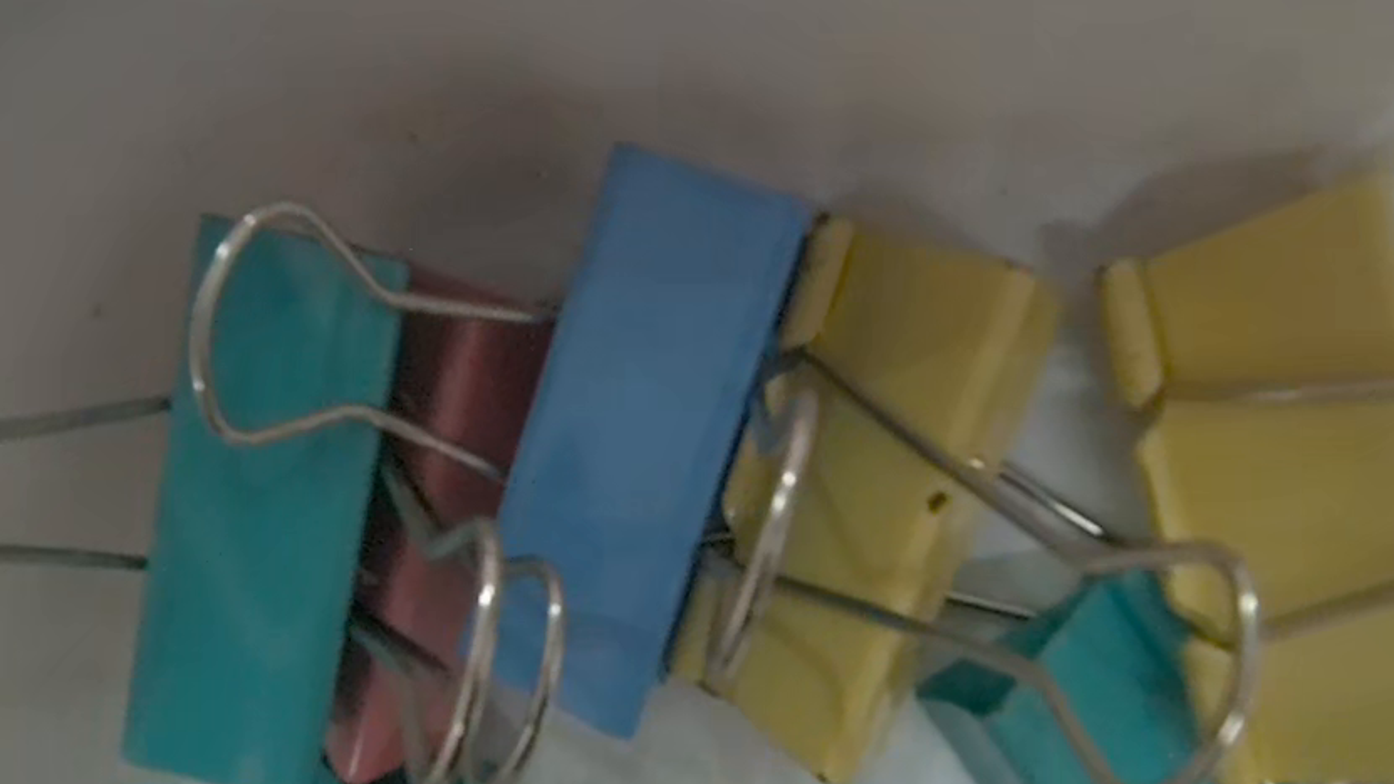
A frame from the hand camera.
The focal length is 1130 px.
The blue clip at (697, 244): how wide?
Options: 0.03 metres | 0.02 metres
0.02 metres
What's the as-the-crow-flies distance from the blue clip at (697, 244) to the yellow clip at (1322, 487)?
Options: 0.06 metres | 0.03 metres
0.06 metres
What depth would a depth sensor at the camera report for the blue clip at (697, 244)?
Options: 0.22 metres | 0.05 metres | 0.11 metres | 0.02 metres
0.11 metres
